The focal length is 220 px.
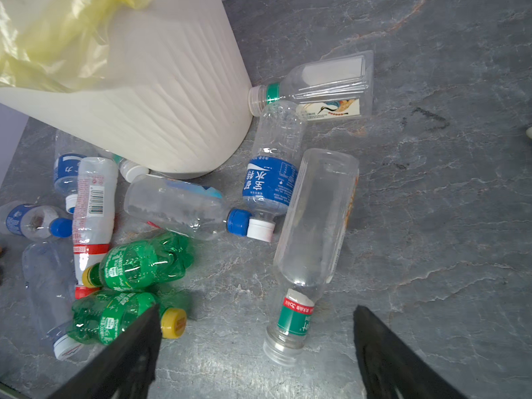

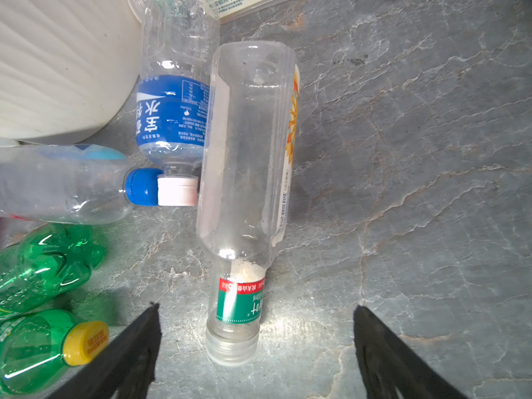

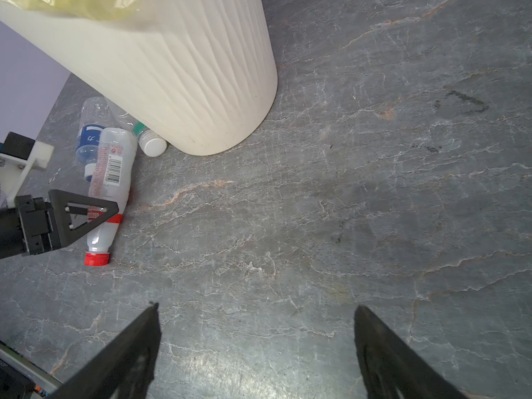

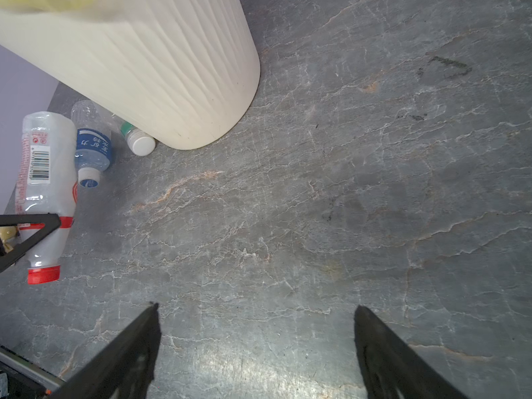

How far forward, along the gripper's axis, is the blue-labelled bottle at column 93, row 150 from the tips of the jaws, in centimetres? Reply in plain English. Around 32.2 cm to go.
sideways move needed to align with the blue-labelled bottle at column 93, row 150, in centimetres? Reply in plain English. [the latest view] I'd say 28.1 cm left.
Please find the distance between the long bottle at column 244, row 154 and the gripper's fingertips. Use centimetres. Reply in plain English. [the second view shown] The fingertips are 8.8 cm from the long bottle at column 244, row 154.
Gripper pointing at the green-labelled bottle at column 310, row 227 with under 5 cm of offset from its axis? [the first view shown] no
